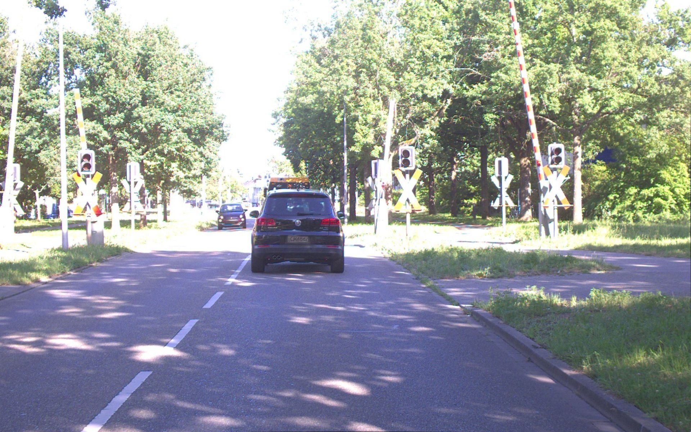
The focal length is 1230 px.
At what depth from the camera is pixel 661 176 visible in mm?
55102

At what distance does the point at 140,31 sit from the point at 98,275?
3296 centimetres

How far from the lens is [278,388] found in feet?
32.3

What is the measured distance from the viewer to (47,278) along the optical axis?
77.2 feet

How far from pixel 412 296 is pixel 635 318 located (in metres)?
6.21

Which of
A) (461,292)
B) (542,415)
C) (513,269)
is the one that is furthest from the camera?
(513,269)

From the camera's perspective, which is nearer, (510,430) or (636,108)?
(510,430)

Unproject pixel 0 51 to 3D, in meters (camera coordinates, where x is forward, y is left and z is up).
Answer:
(56.91, 15.84, 7.35)

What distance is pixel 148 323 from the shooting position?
15071 mm

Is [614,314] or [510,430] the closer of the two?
[510,430]

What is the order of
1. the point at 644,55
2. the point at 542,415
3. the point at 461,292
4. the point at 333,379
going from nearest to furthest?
the point at 542,415 < the point at 333,379 < the point at 461,292 < the point at 644,55

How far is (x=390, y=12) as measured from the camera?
58379mm

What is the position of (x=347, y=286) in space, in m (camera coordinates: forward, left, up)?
(20.87, -0.08, -1.26)

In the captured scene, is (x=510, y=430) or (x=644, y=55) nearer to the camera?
(x=510, y=430)

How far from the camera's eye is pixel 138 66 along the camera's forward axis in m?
52.4

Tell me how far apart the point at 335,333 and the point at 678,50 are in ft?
123

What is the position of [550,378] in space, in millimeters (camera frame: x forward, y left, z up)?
(10553, -1775, -1416)

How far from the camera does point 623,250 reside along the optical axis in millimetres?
29380

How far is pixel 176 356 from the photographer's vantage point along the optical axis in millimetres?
11801

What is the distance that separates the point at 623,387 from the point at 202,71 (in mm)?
50689

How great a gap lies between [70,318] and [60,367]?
16.1 ft

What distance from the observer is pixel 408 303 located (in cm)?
1775

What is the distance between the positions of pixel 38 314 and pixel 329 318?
4.24m
